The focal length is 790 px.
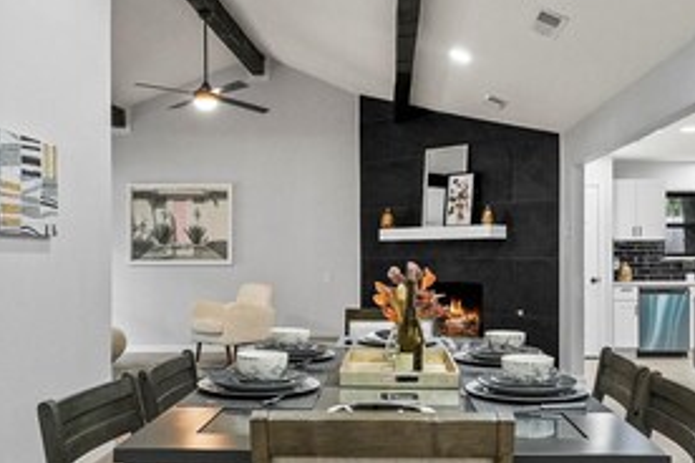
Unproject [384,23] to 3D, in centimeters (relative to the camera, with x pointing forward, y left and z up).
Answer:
(585, -28, 152)

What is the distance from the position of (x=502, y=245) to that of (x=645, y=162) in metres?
2.77

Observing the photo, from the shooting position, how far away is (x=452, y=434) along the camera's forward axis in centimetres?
124

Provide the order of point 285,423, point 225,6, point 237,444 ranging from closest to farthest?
point 285,423
point 237,444
point 225,6

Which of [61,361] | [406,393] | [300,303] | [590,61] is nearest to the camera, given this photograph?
[406,393]

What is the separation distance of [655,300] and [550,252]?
1.94m

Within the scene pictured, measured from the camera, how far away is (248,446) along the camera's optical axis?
1.54m

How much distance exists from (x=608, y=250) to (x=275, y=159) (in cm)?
392

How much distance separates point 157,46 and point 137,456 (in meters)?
6.59

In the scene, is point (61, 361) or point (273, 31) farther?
point (273, 31)

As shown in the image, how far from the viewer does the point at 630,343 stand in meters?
8.88

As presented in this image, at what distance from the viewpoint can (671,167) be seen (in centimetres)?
938

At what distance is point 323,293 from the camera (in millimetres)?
8744

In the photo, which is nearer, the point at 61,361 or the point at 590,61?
the point at 61,361

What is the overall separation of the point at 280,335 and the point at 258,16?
4.56m

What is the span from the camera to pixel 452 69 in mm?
6357

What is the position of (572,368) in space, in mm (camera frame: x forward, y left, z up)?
(7348, -2156, -1311)

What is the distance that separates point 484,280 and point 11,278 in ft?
17.5

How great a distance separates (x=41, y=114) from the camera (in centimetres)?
373

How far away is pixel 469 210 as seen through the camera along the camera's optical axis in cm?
789

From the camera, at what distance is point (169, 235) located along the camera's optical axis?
9.00 metres

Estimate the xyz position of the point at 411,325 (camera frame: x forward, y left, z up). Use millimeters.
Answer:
(2161, -181, -262)
